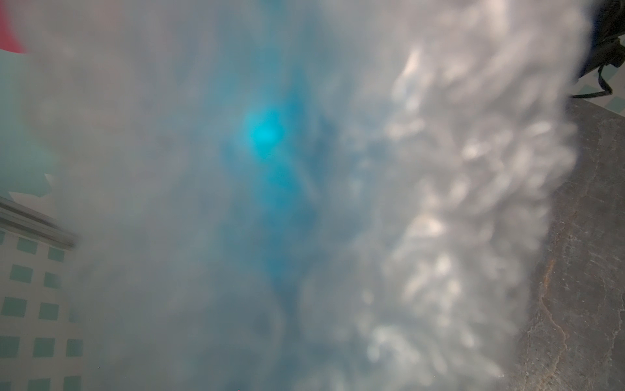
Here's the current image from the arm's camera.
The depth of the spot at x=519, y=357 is 29.7 cm.
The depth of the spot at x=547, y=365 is 29.1 cm.
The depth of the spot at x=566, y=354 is 29.4 cm.
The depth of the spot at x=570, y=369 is 28.6 cm.
